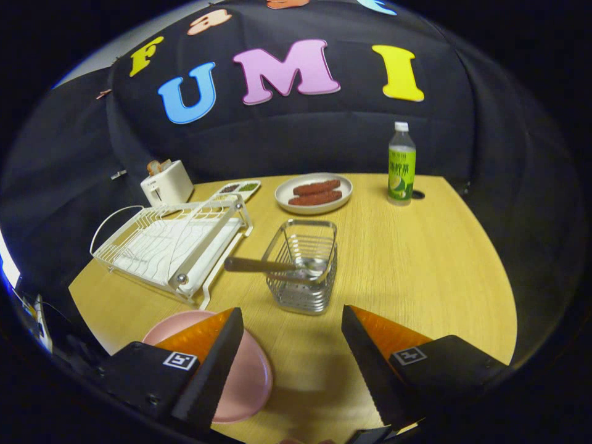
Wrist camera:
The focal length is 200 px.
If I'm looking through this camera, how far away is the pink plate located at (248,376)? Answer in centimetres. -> 16.7 cm
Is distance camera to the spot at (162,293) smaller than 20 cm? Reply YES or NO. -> NO
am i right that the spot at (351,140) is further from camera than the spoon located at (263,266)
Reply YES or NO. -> YES
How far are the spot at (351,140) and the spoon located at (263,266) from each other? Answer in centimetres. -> 61.9 cm
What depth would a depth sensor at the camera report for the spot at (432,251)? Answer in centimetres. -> 30.3 cm
